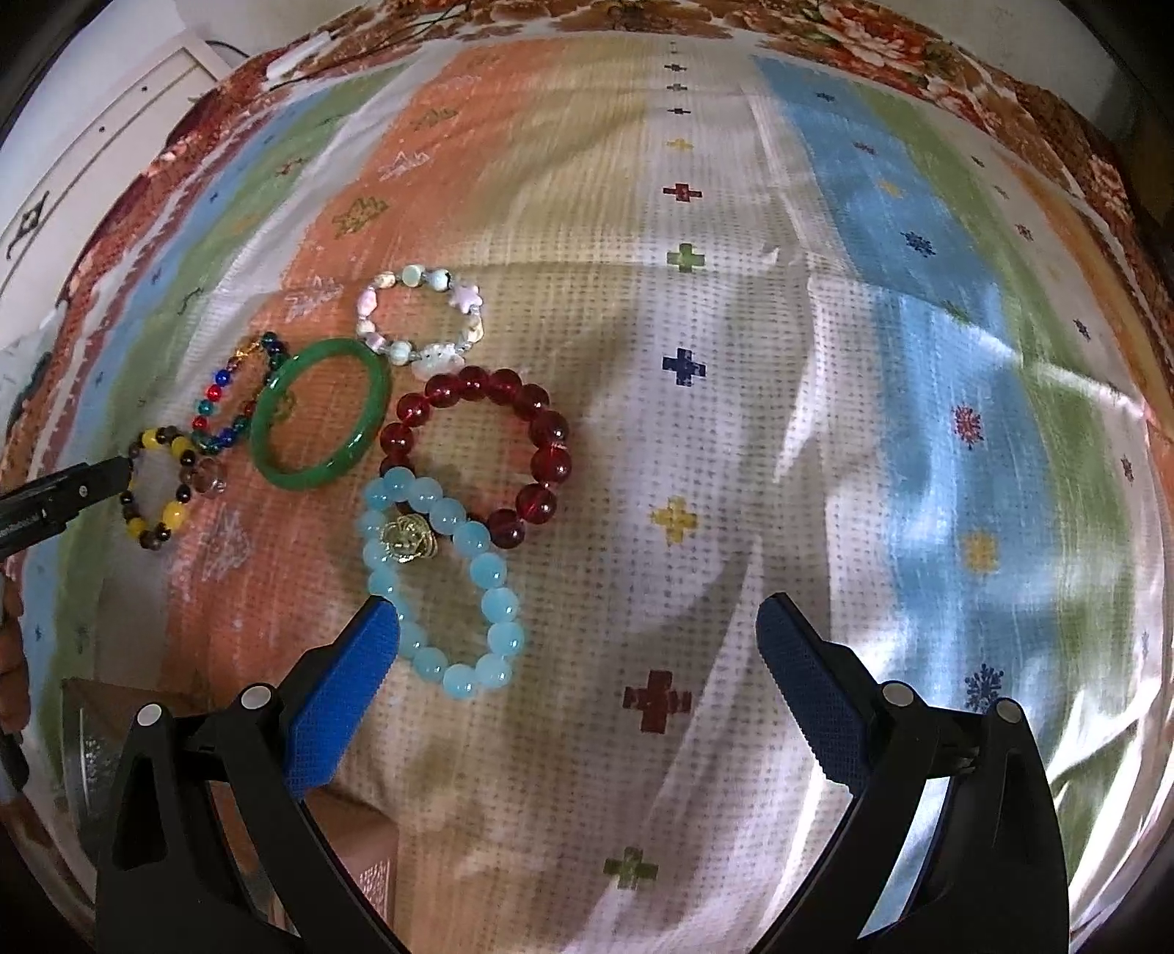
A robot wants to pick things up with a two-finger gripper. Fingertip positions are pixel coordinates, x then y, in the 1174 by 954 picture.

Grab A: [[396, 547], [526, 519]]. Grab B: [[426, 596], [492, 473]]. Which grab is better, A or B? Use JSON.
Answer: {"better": "B", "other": "slips"}

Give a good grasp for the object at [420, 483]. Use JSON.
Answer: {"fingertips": [[406, 577], [475, 468]]}

